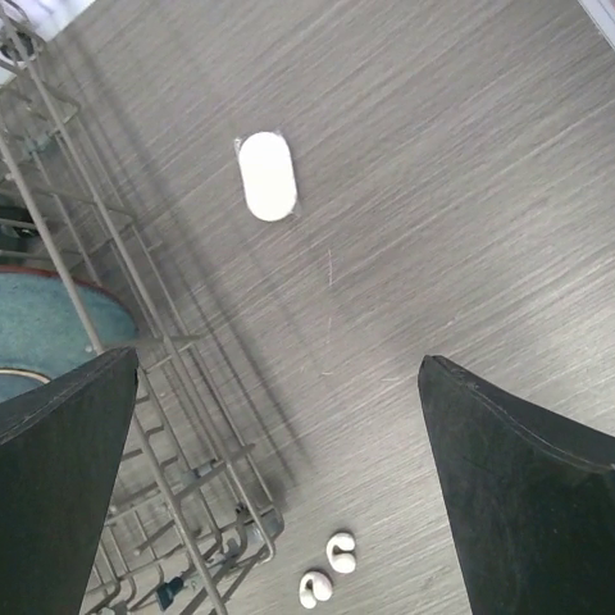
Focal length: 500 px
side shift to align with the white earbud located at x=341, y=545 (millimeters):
45 to the right
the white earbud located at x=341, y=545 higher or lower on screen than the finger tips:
lower
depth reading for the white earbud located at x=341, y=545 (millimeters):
376
